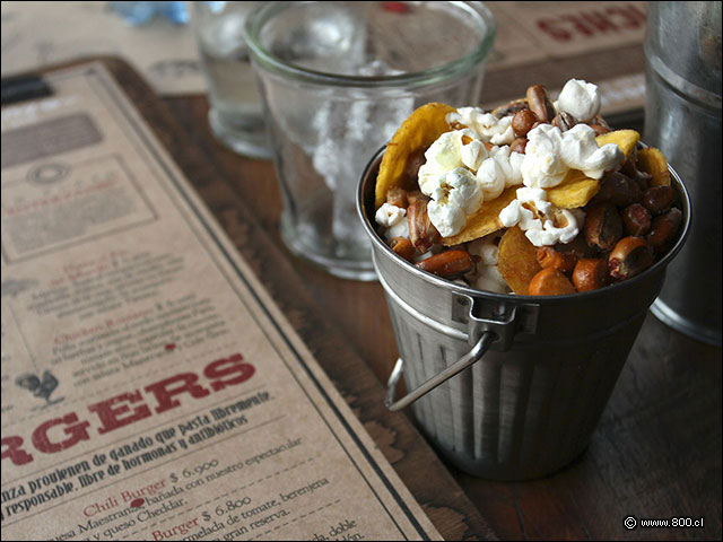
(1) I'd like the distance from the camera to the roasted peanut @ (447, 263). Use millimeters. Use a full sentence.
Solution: The roasted peanut @ (447, 263) lies at roughly 354 mm from the camera.
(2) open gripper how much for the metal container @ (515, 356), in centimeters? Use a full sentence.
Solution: To grasp the metal container @ (515, 356), the gripper must open about 11.1 cm.
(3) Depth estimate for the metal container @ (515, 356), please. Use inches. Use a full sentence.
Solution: The distance from the camera to the metal container @ (515, 356) is 14.2 in.
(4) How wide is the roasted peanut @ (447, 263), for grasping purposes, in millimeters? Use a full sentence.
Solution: From the image, the width of the roasted peanut @ (447, 263) is estimated at 8 mm.
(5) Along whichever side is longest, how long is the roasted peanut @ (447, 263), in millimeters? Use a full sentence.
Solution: The longest measurement of the roasted peanut @ (447, 263) is around 17 mm.
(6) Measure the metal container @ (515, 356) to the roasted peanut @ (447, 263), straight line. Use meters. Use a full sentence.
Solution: The distance from the metal container @ (515, 356) to the roasted peanut @ (447, 263) is 0.035 m.
